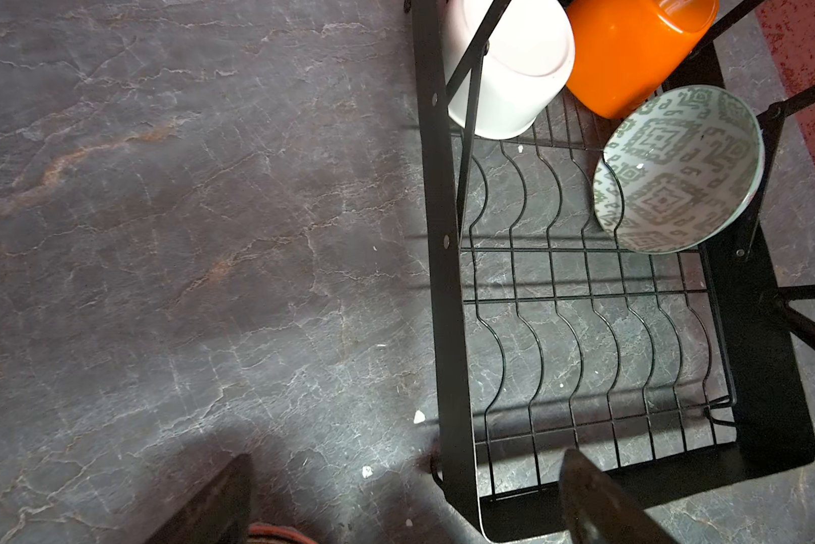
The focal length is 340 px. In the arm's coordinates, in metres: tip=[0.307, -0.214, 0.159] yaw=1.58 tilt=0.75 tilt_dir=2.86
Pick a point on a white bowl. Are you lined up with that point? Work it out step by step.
White bowl: pixel (527, 67)
Where the gripper would land if it went straight down: (346, 409)
Gap right in the image ≈ 0.107 m
Gap up in the image ≈ 0.215 m
Image right, in the arm's axes = (cos(yaw), sin(yaw)) = (cos(1.58), sin(1.58)) = (-0.009, 1.000)
Image up, in the arm's axes = (-sin(yaw), cos(yaw)) = (-1.000, -0.009)
Move = gap right × image right + gap up × image up = 0.107 × (-0.009, 1.000) + 0.215 × (-1.000, -0.009) = (-0.216, 0.105) m
Target = tip + move = (0.307, -0.214) + (-0.216, 0.105) = (0.091, -0.109) m
Distance to move = √((-0.216)² + 0.105²) = 0.240 m
Lined up (within 0.02 m)? 0.240 ≥ 0.02, so no
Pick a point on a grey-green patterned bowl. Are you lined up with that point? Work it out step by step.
Grey-green patterned bowl: pixel (685, 150)
Where the gripper would land if it went straight down: (346, 409)
Gap right in the image ≈ 0.274 m
Gap up in the image ≈ 0.194 m
Image right, in the arm's axes = (cos(yaw), sin(yaw)) = (cos(1.58), sin(1.58)) = (-0.009, 1.000)
Image up, in the arm's axes = (-sin(yaw), cos(yaw)) = (-1.000, -0.009)
Move = gap right × image right + gap up × image up = 0.274 × (-0.009, 1.000) + 0.194 × (-1.000, -0.009) = (-0.196, 0.272) m
Target = tip + move = (0.307, -0.214) + (-0.196, 0.272) = (0.111, 0.058) m
Distance to move = √((-0.196)² + 0.272²) = 0.335 m
Lined up (within 0.02 m)? 0.335 ≥ 0.02, so no
